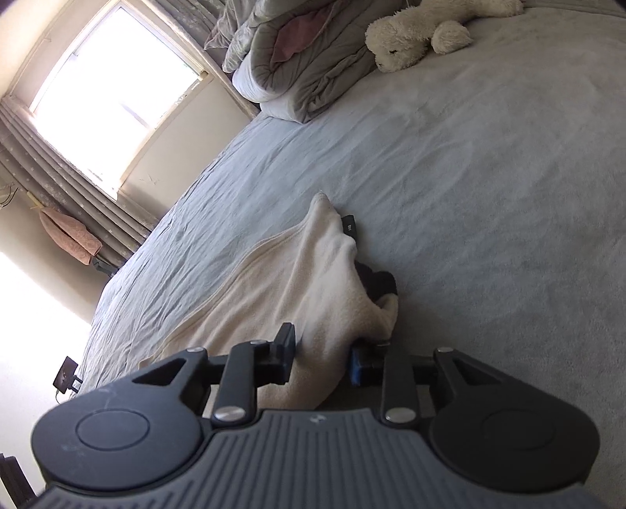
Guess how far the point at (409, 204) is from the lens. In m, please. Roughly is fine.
0.23 m
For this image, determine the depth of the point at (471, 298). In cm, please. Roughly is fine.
15 cm
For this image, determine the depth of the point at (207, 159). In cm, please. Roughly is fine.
230 cm
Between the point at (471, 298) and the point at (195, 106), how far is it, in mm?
2553 mm
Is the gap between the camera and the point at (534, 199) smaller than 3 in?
no
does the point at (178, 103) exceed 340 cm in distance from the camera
no
